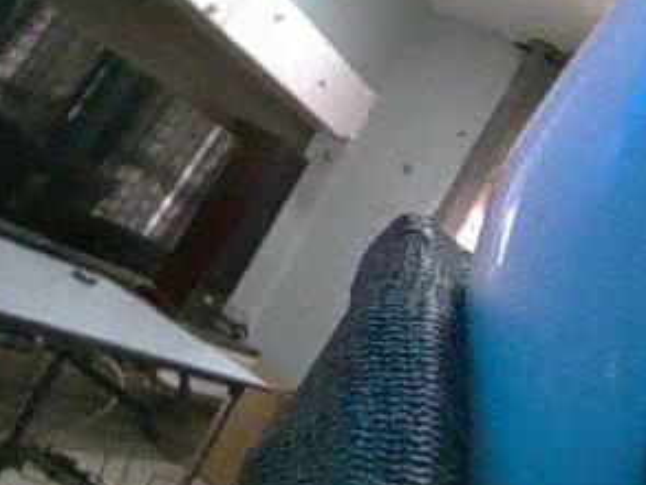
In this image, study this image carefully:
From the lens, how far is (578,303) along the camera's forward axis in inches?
2.93

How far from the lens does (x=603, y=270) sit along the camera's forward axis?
73mm

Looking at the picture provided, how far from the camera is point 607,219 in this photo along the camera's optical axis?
7.3cm

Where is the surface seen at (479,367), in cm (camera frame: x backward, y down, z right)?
(-8.0, 1.1, 1.4)

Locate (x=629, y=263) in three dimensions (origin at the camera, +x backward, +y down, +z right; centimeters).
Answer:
(-7.3, 0.2, 2.6)

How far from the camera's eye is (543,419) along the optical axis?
0.077 metres

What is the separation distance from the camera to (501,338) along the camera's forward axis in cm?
7.9

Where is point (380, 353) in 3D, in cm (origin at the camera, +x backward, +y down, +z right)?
(-8.0, 1.0, 0.5)

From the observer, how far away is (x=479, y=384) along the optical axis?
0.261 feet

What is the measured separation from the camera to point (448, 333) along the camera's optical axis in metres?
0.083

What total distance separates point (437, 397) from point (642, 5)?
0.132 ft

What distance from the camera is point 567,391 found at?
0.076 metres

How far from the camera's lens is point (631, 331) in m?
0.073
